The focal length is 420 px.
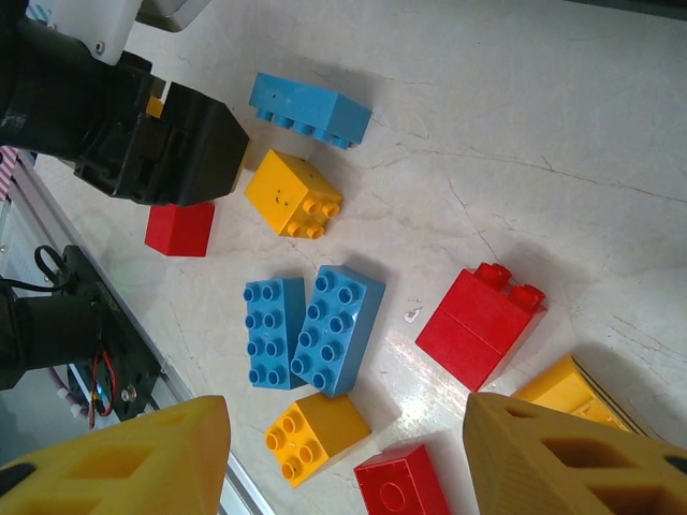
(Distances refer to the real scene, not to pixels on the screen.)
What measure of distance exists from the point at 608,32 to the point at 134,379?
0.389 m

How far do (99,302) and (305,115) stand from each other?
0.956 ft

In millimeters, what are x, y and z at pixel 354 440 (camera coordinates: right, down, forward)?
(8, 93, 215)

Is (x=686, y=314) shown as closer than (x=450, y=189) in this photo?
Yes

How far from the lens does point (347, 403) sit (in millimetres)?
231

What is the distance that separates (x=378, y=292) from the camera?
8.63 inches

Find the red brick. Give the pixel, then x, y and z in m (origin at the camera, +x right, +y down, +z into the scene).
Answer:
(480, 325), at (0.055, 0.026, 0.163)

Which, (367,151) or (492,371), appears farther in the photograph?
(367,151)

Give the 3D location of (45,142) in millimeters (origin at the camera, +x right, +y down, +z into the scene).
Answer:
(-132, -52, 188)

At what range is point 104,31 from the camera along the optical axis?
7.35 inches

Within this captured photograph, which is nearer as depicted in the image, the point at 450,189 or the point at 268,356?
the point at 450,189

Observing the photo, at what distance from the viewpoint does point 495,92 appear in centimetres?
19.2

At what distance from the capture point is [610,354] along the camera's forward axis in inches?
6.44

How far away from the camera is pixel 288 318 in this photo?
0.797ft

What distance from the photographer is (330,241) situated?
24.6 cm

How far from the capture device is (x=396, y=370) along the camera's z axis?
0.219 metres

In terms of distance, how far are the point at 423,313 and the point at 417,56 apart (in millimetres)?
132

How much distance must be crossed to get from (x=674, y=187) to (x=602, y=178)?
23 millimetres
